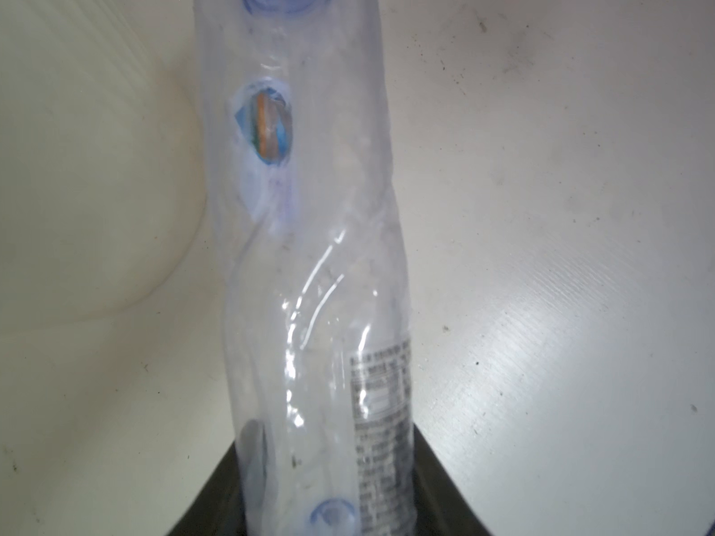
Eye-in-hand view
Taking depth into account, what's the distance between the spot at <630, 129> and the spot at <82, 359>? Answer in m. Number only.
Answer: 0.456
Taking depth into account, what's the distance between the spot at <610, 221> and the spot at <230, 501>? Answer in m. Number only.
Answer: 0.292
Taking depth into account, what's the distance between the spot at <487, 446> and the spot at <481, 33>? Answer in m. Number only.
Answer: 0.297
Estimate the camera's range to the spot at <539, 346>. Answer in m. Number only.
Answer: 0.235
